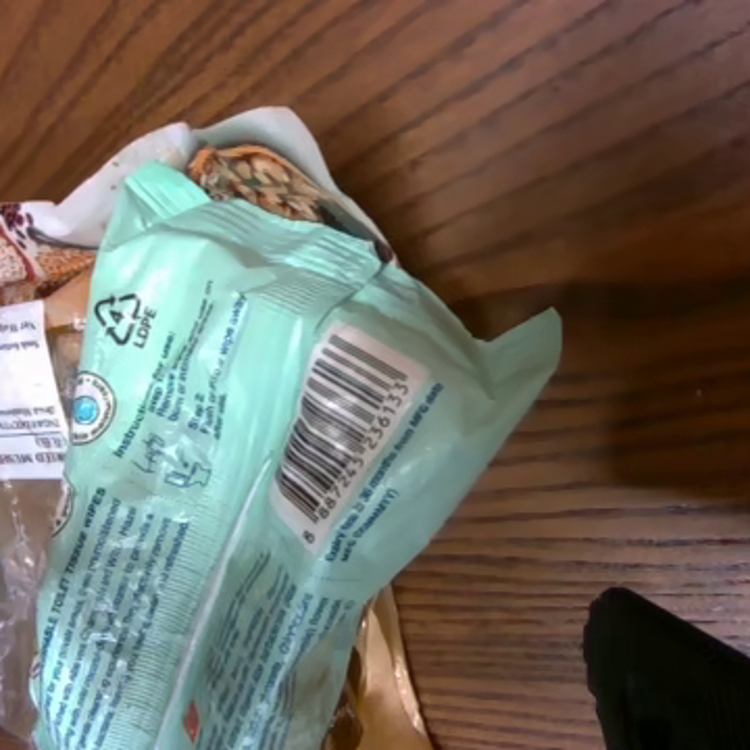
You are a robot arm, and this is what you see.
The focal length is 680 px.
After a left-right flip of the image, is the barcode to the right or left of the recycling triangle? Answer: left
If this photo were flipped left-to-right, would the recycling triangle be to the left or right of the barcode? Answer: right
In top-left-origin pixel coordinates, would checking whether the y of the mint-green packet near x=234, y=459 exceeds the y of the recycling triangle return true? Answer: yes
